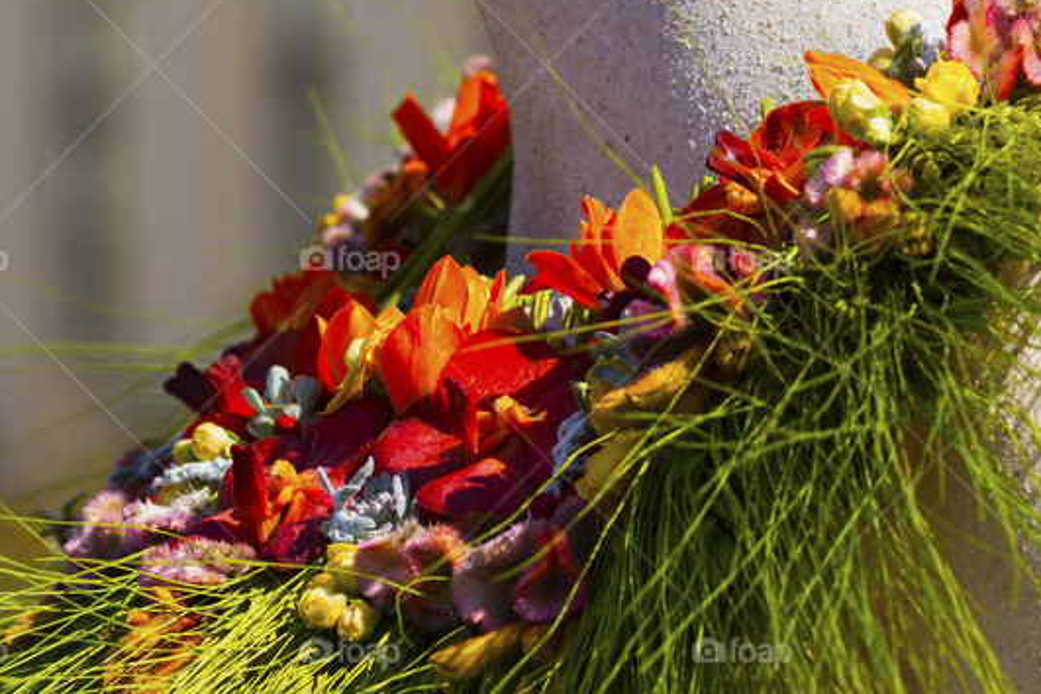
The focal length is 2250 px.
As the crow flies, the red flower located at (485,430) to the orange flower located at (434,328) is 3.3 cm.
